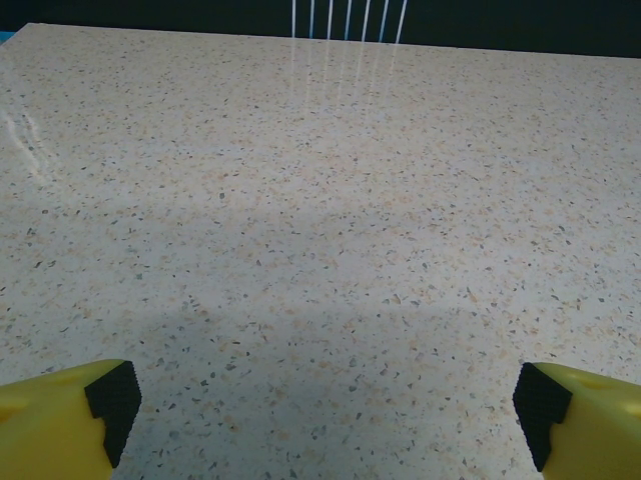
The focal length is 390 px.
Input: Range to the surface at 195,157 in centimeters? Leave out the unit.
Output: 26.3
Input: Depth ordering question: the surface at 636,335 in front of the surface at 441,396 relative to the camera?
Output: Nope
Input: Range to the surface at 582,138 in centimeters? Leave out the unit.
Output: 31.4
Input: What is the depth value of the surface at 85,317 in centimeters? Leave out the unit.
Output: 18.0
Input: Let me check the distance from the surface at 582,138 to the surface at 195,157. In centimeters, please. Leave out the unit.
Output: 30.3
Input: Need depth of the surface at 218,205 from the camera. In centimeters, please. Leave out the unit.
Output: 23.4
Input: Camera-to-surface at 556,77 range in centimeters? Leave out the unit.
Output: 38.7
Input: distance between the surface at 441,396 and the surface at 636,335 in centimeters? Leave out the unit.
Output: 11.2
